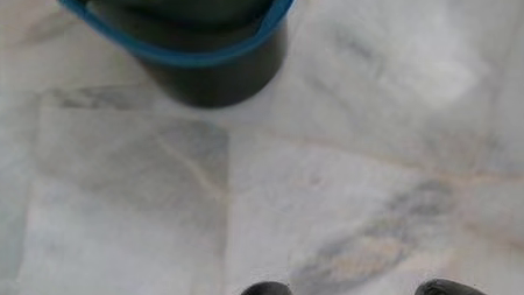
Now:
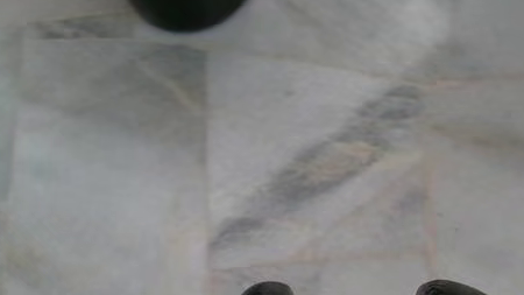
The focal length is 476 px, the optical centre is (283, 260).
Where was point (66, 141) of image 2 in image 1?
[81, 218]
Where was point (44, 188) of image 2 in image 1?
[56, 268]
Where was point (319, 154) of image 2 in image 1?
[345, 249]
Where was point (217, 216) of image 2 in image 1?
out of view
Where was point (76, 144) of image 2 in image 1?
[91, 221]
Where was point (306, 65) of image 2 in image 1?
[334, 152]
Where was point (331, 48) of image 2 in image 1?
[360, 135]
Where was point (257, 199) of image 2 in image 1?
out of view
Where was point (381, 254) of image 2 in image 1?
out of view
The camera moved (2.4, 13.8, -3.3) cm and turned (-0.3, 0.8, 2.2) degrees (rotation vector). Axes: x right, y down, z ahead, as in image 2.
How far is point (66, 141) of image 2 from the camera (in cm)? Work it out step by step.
In image 1: (81, 218)
Lens distortion: small
Without the rotation = (81, 218) rotated by (0.3, -0.8, -2.2) degrees = (71, 223)
Disparity in y = 223 - 141 = 82 px
Pixels from centre = 223 - 260 = -37 px
Depth = (focal length * move down - pixels from centre * move ahead) / disparity = (476 * 13.8 - (-37) * (-3.3)) / 82 = (6568.8 - 122.1) / 82 = 6446.7 / 82 = 78.6 cm
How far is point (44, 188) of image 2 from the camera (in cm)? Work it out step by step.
In image 1: (56, 268)
Lens distortion: small
Without the rotation = (56, 268) rotated by (0.3, -0.8, -2.2) degrees = (48, 274)
Disparity in y = 274 - 188 = 86 px
Pixels from centre = 274 - 260 = 14 px
Depth = (focal length * move down - pixels from centre * move ahead) / disparity = (476 * 13.8 - 14 * (-3.3)) / 86 = (6568.8 - (-46.2)) / 86 = 6615 / 86 = 76.9 cm
